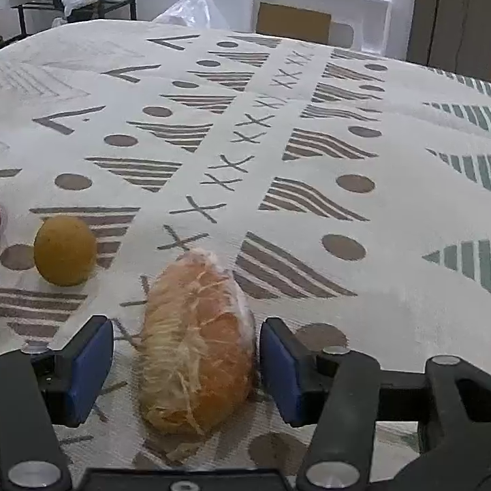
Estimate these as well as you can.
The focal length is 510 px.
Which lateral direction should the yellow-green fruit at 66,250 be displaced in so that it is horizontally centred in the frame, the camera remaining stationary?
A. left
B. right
B. right
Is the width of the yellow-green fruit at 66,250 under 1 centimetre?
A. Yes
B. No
B. No
